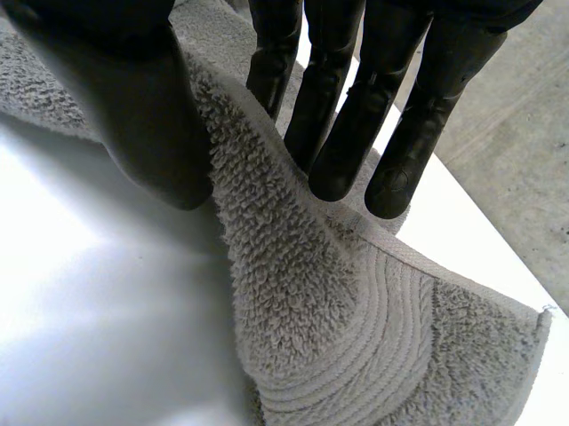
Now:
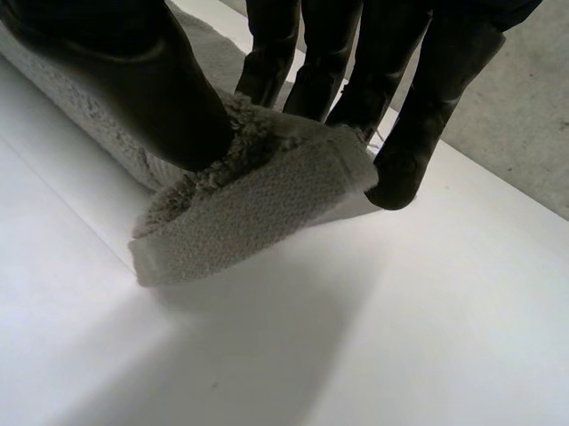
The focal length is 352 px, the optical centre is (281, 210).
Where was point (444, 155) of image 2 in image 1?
[559, 325]
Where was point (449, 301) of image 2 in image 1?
out of view
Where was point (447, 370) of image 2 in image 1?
out of view
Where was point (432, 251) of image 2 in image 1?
out of view
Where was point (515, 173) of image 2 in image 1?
out of view
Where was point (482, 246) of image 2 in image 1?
out of view
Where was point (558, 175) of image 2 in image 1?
out of view
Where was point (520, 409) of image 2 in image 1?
out of view
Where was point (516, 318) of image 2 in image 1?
out of view
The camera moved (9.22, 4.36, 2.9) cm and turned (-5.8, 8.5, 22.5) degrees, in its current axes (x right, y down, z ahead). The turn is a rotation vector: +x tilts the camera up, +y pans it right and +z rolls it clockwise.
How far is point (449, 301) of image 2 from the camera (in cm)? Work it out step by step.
In image 1: out of view, so can't triangulate
Estimated depth ≈ 24.0 cm
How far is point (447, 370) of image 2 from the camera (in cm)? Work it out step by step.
In image 1: out of view, so can't triangulate
Estimated depth ≈ 19.7 cm
